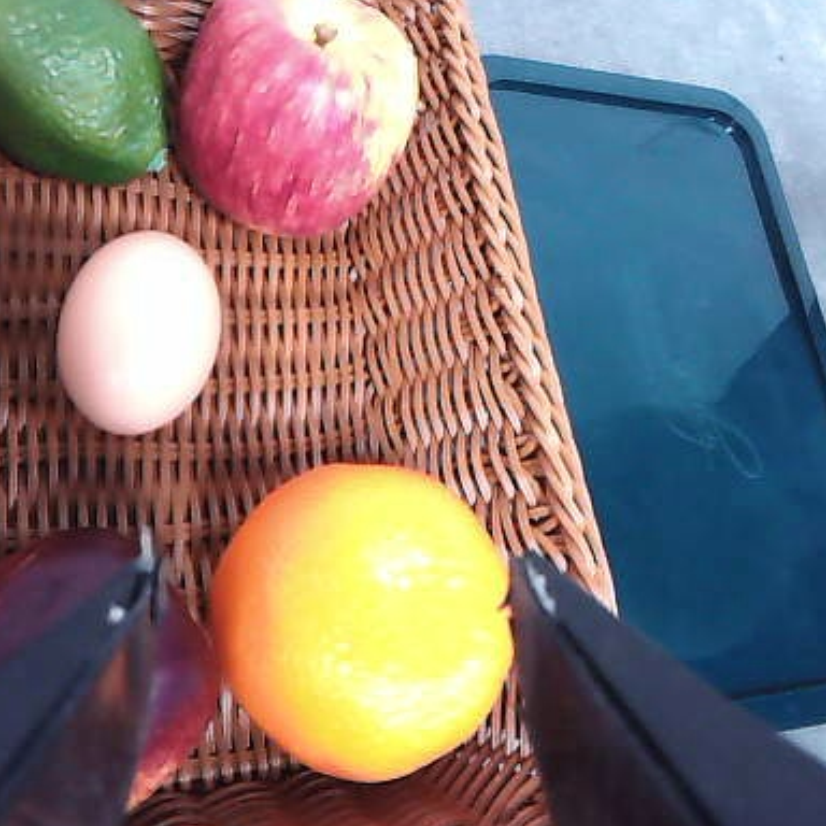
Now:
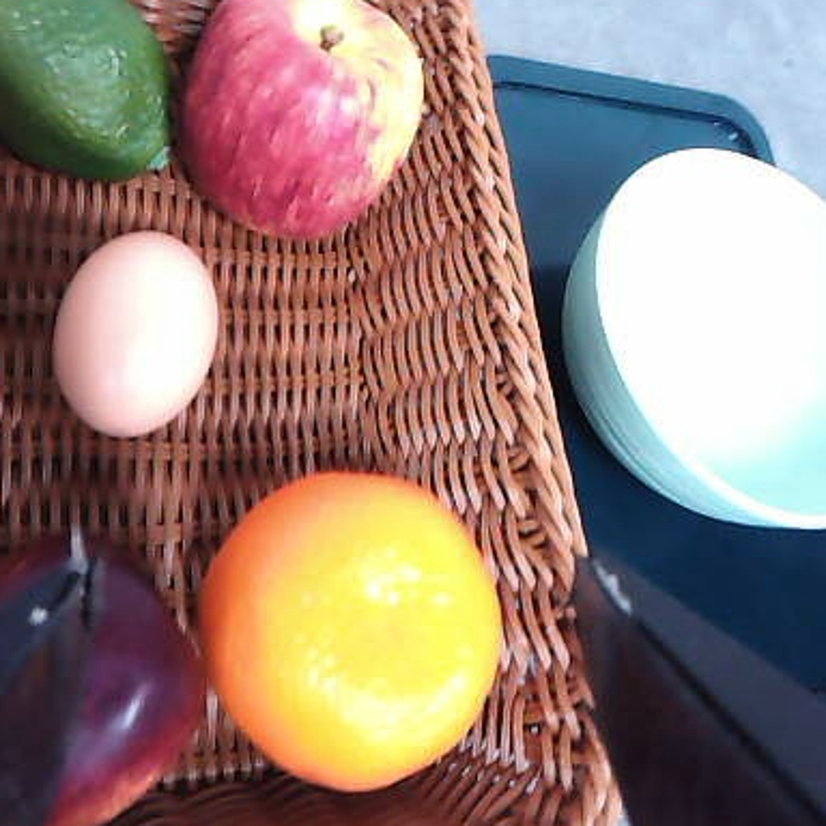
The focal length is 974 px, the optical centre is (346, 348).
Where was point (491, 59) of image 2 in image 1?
[485, 58]
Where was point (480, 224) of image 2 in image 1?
[480, 216]
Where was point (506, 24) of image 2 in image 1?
[499, 26]
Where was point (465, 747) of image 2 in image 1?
[484, 738]
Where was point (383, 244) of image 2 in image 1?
[384, 241]
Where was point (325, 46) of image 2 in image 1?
[319, 42]
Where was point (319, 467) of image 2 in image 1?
[326, 463]
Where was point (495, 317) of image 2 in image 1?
[498, 306]
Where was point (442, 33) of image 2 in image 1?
[435, 30]
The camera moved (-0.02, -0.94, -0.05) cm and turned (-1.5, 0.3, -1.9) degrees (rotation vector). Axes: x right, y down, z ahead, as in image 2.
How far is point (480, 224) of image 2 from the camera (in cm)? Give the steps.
Match in image 1: (480, 216)
Lens distortion: small
With the camera's turn undone = (480, 216) rotated by (1.5, -0.3, 1.9) degrees = (480, 194)
Parallax in y = 194 − 224 = -30 px
Pixels from centre = 194 − 348 = -154 px
Depth = (focal length × move down − pixels from centre × move ahead) ÷ parallax = (974 × (-0.94) − (-154) × (-0.05)) ÷ (-30) = (-915.56 − 7.7) ÷ (-30) = -923.26 ÷ (-30) = 30.8 cm
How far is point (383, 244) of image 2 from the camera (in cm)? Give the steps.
Match in image 1: (384, 241)
Lens distortion: small
With the camera's turn undone = (384, 241) rotated by (1.5, -0.3, 1.9) degrees = (383, 216)
Parallax in y = 216 − 244 = -28 px
Pixels from centre = 216 − 348 = -132 px
Depth = (focal length × move down − pixels from centre × move ahead) ÷ parallax = (974 × (-0.94) − (-132) × (-0.05)) ÷ (-28) = (-915.56 − 6.6) ÷ (-28) = -922.16 ÷ (-28) = 32.9 cm
